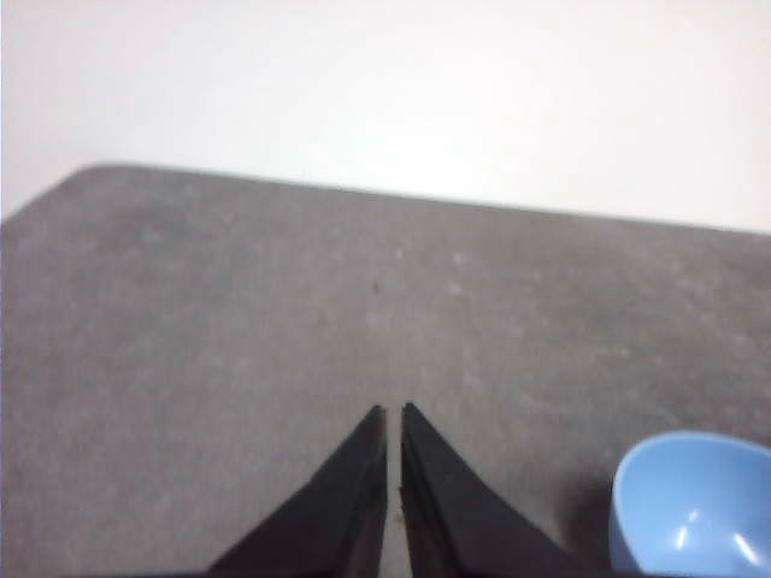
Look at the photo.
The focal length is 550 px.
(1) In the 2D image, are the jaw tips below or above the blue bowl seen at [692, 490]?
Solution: Above
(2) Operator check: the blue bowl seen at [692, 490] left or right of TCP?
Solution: Right
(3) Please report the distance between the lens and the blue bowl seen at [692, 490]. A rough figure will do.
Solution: Approximately 11 inches
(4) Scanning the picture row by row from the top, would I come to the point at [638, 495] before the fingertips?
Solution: No
